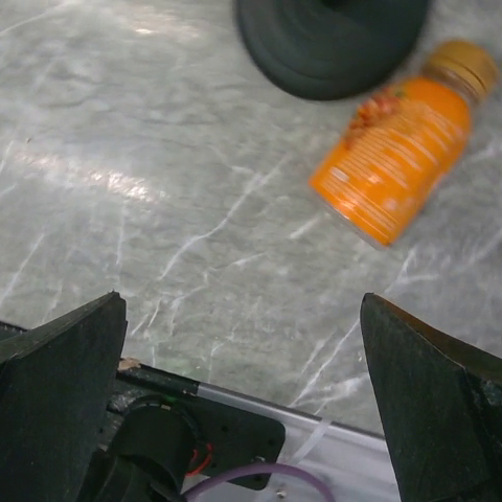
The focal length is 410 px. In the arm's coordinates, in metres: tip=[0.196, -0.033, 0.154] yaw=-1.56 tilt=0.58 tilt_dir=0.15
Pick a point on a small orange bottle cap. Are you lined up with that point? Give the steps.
Small orange bottle cap: pixel (461, 58)
Spot straight below the gripper: (270, 213)
Gap right in the picture ≈ 0.104 m
Gap up in the picture ≈ 0.095 m
Picture right, in the arm's axes = (cos(yaw), sin(yaw)) = (cos(-1.56), sin(-1.56)) = (0.011, -1.000)
Picture up, in the arm's axes = (-sin(yaw), cos(yaw)) = (1.000, 0.011)
Move = gap right × picture right + gap up × picture up = 0.104 × (0.011, -1.000) + 0.095 × (1.000, 0.011) = (0.096, -0.103) m
Target = tip + move = (0.196, -0.033) + (0.096, -0.103) = (0.292, -0.136) m
Distance to move = √(0.096² + (-0.103)²) = 0.141 m
Lined up (within 0.02 m)? 0.141 ≥ 0.02, so no
